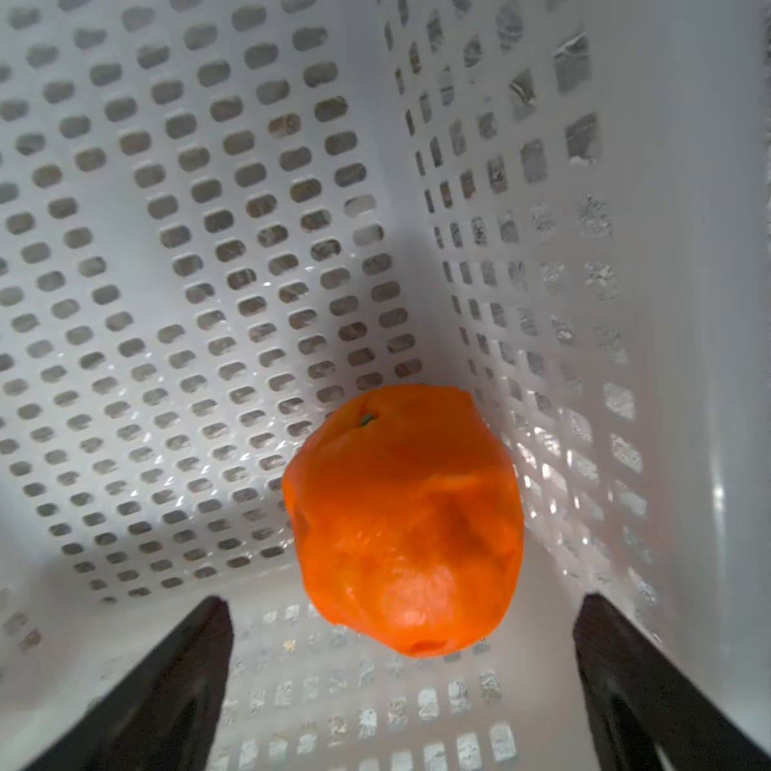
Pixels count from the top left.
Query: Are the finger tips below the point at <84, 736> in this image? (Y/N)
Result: N
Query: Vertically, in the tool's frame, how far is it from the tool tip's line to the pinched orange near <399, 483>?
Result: up 1.8 centimeters
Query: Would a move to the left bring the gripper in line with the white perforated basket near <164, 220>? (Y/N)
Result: Y
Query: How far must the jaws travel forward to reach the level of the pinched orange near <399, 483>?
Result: 2.3 centimeters
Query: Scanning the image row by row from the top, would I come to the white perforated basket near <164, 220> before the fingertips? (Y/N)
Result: Y
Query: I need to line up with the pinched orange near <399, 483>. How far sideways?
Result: left 0.3 centimeters
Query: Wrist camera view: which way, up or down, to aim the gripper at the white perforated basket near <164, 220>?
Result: up
